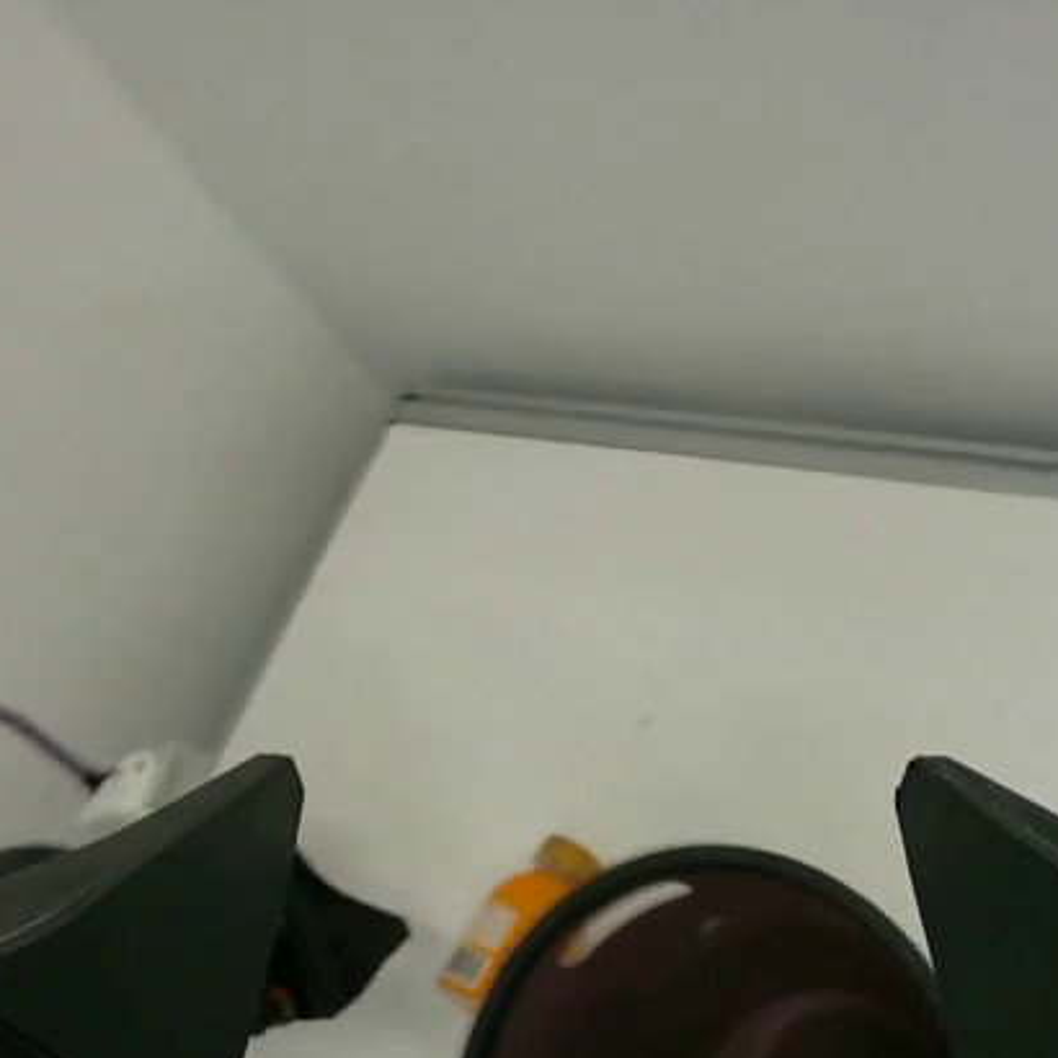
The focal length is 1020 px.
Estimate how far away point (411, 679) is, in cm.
79.2
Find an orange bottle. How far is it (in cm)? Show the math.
Pixel: (563, 863)
Edges: (447, 991), (580, 844)
Size in the image = sqrt((580 - 447)**2 + (991 - 844)**2) = 198 px
Actual size ~ 11.9 cm
Depth = focal length * actual size / size in the image = 1020 * 11.9 / 198 = 61.3 cm
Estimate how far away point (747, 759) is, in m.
0.66
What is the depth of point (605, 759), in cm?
70.0
